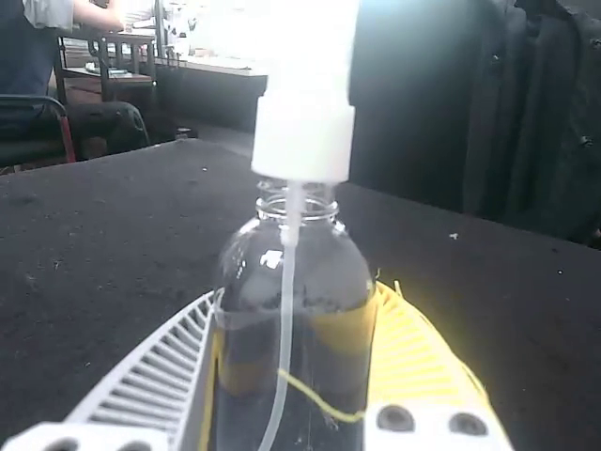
Which is farther out, the point at <395, 132> or the point at <127, 110>?
A) the point at <127, 110>
B) the point at <395, 132>
=> A)
How far is the point at <192, 179> from me, looking through this camera?
A) 15.7 in
B) 56.7 in
C) 24.1 in
D) 36.9 in
=> A)
From where the camera stands, is the point at <550, 382> or the point at <564, 217> closer?
A) the point at <550, 382>
B) the point at <564, 217>
=> A)
I want to know how far the point at <427, 336> is from the camera.
A) 4.0 in
B) 1.7 in
C) 6.0 in
D) 2.6 in
=> A)
What's the distance to the point at <585, 426> from the camera position?
A) 14.1 in
B) 7.3 in
=> B)
How far is the point at <427, 336> away from the point at <550, 382>?
A) 5.9 in
B) 8.5 in
=> A)
